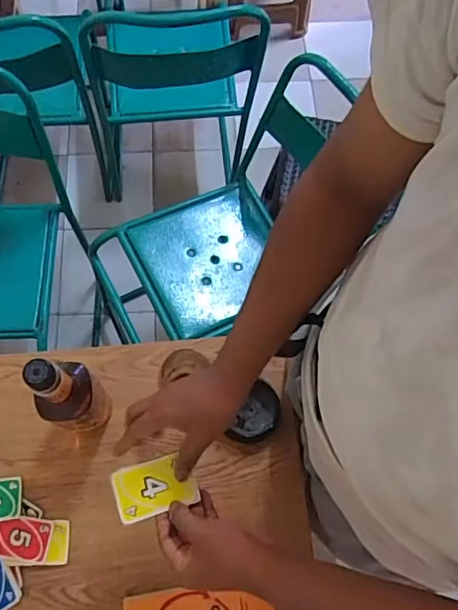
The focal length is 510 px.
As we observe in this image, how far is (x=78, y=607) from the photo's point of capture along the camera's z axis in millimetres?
677

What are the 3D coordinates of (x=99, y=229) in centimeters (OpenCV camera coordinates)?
(-42.9, -24.9, 162.1)

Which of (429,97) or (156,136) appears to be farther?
(156,136)

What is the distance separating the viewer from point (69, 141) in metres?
1.60

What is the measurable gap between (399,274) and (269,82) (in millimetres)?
1685

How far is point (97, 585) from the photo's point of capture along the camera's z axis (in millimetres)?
687

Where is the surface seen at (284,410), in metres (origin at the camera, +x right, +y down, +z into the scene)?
(0.080, 0.157, 0.776)

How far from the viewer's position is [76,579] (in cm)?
68.6

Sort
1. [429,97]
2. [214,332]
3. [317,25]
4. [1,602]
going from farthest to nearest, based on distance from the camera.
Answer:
[317,25] > [214,332] > [1,602] > [429,97]

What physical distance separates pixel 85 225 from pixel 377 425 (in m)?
1.41

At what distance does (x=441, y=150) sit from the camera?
0.27 m

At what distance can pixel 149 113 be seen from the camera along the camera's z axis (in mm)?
1259

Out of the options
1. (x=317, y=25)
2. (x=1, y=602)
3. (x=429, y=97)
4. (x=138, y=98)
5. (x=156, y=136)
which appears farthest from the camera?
(x=317, y=25)

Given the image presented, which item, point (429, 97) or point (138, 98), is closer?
point (429, 97)

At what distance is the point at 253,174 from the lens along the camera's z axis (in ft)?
5.57

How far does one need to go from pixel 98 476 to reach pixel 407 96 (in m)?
0.63

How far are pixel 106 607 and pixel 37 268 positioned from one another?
28.07 inches

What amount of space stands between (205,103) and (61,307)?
72.9 centimetres

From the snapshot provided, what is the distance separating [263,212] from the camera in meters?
1.21

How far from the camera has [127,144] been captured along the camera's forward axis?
63.68 inches

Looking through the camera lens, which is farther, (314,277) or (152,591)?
(152,591)

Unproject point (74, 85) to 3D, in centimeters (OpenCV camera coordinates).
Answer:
(-35.5, -50.3, 111.2)

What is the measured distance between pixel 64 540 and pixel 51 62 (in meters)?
0.91
